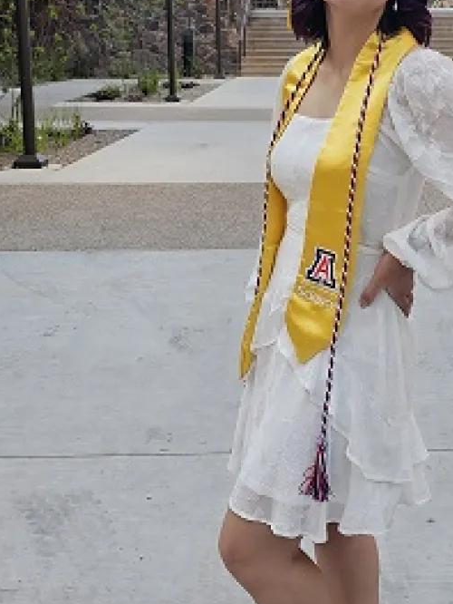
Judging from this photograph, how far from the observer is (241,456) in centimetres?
217

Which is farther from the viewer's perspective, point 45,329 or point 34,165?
point 34,165

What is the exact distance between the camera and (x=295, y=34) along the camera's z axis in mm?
2232

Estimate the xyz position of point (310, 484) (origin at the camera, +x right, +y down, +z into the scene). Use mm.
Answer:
(159, 339, 1925)

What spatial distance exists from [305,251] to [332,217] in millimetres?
96

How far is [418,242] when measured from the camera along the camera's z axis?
1859 mm

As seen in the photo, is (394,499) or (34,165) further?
(34,165)

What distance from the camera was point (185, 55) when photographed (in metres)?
24.5

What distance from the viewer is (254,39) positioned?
90.8ft

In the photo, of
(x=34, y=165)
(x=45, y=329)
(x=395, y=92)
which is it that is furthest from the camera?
(x=34, y=165)

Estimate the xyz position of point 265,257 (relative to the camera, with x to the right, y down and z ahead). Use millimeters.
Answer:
(83, -94, 2111)

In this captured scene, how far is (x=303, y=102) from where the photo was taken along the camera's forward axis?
6.79ft

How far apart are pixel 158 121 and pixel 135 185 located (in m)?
5.80

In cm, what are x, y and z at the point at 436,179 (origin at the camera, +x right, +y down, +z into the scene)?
(39, -23, 184)

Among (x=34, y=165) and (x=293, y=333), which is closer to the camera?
(x=293, y=333)

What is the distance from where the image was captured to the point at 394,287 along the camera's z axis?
192 centimetres

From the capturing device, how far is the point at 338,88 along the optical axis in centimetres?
201

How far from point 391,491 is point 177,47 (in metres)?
25.7

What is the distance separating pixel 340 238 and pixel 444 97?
330mm

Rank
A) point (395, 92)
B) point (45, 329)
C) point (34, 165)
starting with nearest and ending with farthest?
point (395, 92), point (45, 329), point (34, 165)

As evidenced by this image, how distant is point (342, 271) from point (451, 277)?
0.69ft

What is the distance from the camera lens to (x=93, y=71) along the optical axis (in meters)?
25.9

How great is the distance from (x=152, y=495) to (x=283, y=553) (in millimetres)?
1476
